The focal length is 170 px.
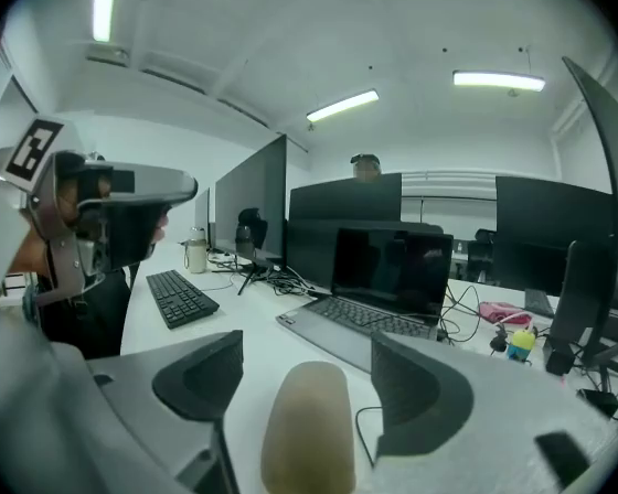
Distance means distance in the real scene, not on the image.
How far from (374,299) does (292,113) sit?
3782mm

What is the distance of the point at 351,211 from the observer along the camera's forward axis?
0.723 metres

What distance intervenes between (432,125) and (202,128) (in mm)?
4065

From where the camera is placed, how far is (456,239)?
7.373ft

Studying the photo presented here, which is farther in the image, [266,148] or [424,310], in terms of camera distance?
[266,148]

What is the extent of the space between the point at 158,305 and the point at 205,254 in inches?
15.95

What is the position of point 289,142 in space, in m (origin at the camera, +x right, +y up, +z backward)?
(-0.461, 2.586, -3.746)

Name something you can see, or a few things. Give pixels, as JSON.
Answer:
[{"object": "case", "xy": [309, 432]}]

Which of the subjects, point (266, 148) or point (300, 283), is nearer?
point (266, 148)

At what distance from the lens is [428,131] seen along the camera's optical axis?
234.7cm

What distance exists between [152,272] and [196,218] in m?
0.846

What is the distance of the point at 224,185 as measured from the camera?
69.3 cm

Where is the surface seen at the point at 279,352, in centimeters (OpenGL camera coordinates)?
(-4.9, -18.1, -25.3)

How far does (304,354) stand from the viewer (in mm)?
252

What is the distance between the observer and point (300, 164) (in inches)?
159.07

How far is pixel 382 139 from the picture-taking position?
295.1cm

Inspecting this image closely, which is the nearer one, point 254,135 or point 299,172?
point 254,135

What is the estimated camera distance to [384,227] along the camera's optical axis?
0.458 metres
